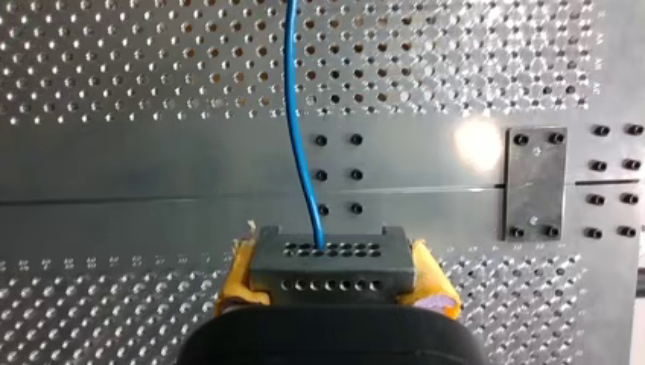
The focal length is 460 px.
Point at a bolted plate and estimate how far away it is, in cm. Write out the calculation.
Position in the image: (534, 183)
Edges: (531, 240), (536, 128)
Size in the image = √((536 - 531)² + (240 - 128)²) = 112 px
True size ≈ 9.9 cm
Depth = focal length × true size / size in the image = 460 × 9.9 / 112 = 40.7 cm
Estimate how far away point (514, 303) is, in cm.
42.2
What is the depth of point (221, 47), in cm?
38.0
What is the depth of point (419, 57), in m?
0.386
